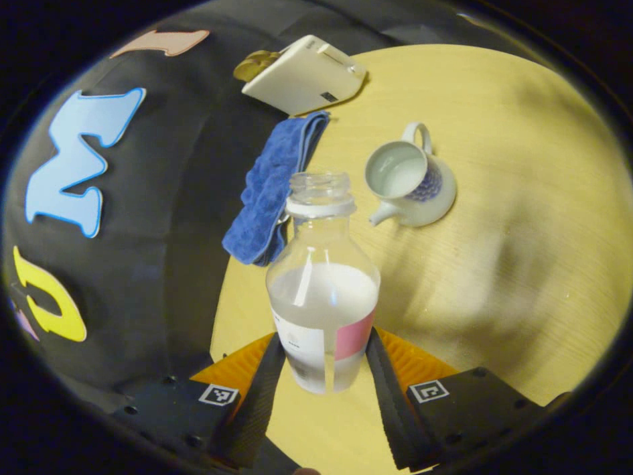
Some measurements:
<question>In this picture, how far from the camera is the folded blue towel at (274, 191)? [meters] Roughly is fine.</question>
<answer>0.39 meters</answer>
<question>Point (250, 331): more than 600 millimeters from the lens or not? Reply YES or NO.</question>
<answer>NO</answer>
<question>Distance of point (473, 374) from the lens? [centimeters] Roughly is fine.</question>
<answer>6 centimeters</answer>
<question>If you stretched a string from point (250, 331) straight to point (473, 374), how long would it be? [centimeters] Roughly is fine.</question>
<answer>47 centimeters</answer>
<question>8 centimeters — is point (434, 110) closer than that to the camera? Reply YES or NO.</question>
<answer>NO</answer>
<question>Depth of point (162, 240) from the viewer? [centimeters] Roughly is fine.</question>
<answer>41 centimeters</answer>
